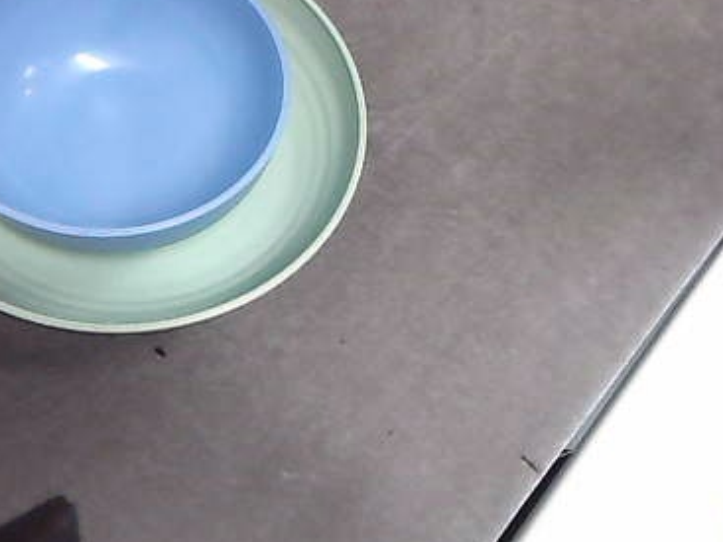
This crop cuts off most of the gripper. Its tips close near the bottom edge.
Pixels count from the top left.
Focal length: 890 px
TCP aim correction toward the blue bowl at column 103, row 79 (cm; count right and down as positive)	[-14, -2]
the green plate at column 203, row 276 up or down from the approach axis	down
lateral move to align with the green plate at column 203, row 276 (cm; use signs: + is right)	-9
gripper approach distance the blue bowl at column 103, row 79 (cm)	31
